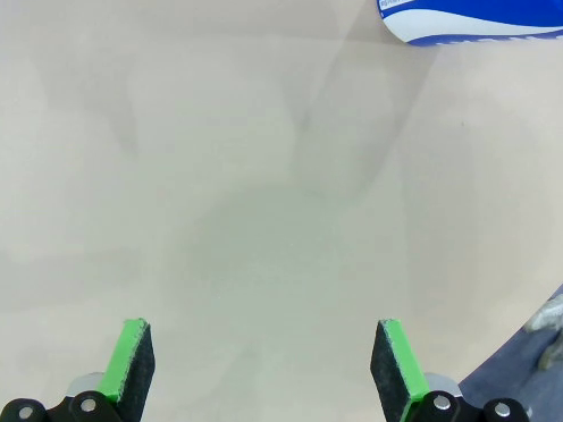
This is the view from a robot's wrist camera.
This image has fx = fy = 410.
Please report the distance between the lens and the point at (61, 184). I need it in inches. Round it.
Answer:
8 in or so.
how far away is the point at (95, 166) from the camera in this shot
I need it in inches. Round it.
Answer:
8 in from the camera.
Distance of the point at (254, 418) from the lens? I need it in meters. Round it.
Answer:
Roughly 0.27 m.
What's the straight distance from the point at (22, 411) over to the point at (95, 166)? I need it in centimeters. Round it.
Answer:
Close to 15 cm.
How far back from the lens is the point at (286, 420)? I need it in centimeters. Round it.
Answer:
It's roughly 28 cm from the lens.
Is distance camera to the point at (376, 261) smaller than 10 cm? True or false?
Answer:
False
